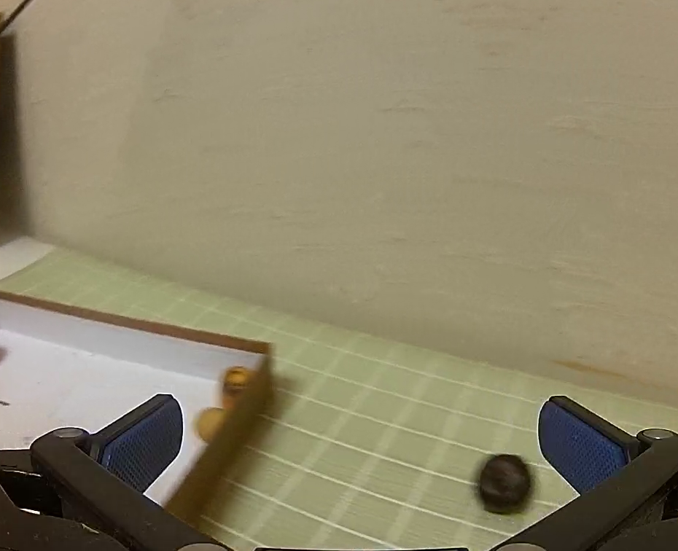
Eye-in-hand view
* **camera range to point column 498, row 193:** 17.2 in
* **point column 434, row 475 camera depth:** 13.6 in
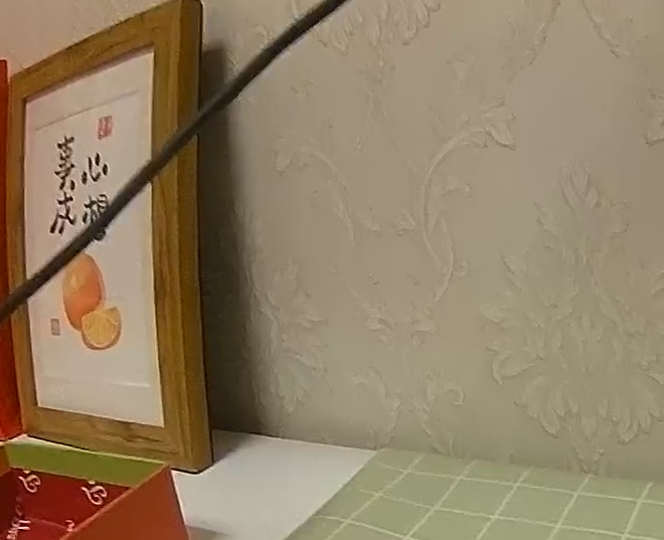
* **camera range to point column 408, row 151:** 19.6 in
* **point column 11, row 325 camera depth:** 27.6 in
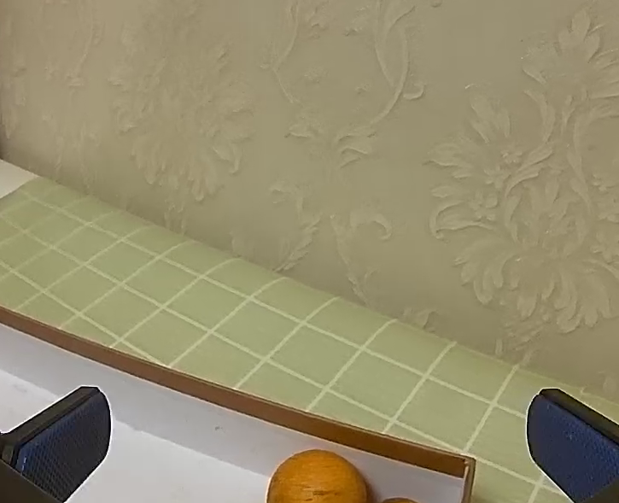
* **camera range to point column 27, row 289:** 15.0 in
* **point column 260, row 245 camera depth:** 17.5 in
